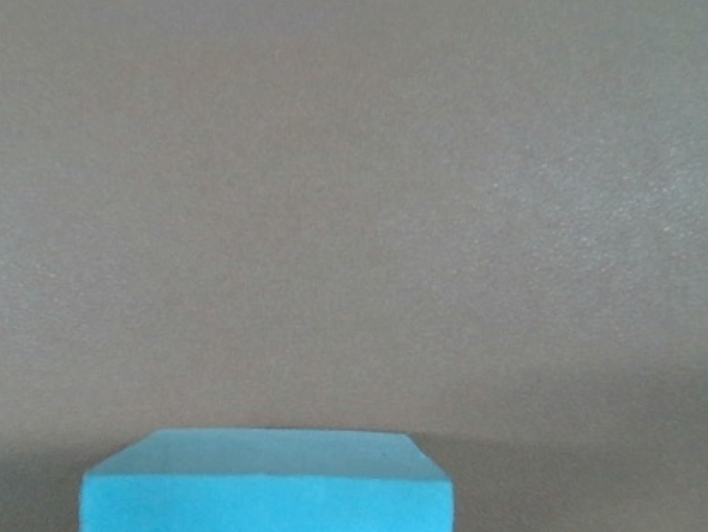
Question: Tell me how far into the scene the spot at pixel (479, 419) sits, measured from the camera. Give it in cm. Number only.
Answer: 17.3

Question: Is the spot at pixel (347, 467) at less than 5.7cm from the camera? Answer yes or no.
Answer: no

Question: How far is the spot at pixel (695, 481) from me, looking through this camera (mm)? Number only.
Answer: 173

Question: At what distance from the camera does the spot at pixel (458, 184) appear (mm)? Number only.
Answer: 180

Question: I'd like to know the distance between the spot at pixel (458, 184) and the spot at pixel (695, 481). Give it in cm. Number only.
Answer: 10.0

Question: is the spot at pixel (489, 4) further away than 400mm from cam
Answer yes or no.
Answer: no

